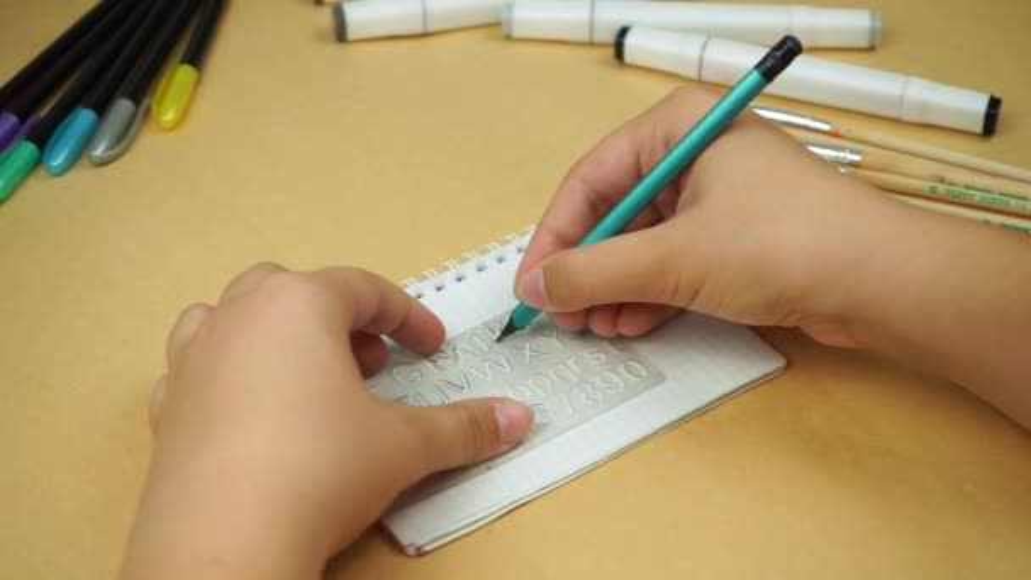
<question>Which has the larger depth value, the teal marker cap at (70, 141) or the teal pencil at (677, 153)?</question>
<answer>teal marker cap</answer>
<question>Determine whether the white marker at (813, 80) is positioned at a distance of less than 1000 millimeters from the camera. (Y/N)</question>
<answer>Y</answer>
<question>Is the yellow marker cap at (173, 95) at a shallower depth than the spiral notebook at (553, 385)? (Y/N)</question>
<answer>N</answer>
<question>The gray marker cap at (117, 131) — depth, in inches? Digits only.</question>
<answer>25.4</answer>
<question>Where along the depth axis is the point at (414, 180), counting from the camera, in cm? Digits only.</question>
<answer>62.4</answer>
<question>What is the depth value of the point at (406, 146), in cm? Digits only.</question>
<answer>64.3</answer>
